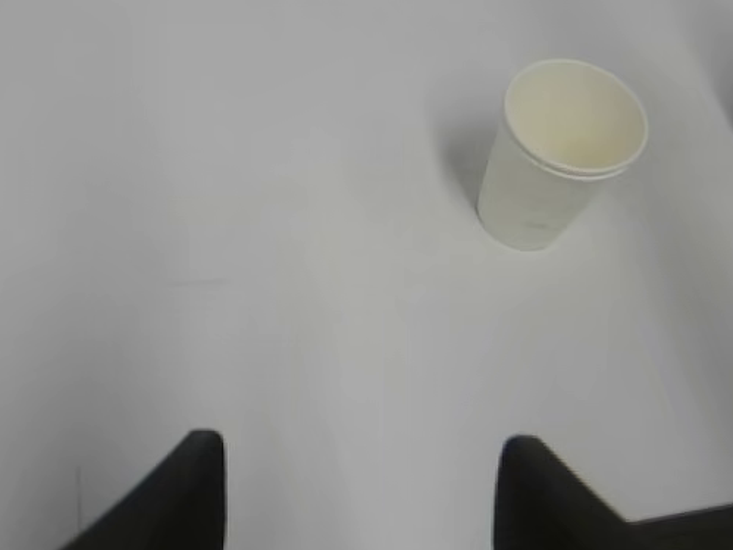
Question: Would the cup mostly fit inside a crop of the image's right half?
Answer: Yes.

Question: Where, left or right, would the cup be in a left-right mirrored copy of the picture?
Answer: Left.

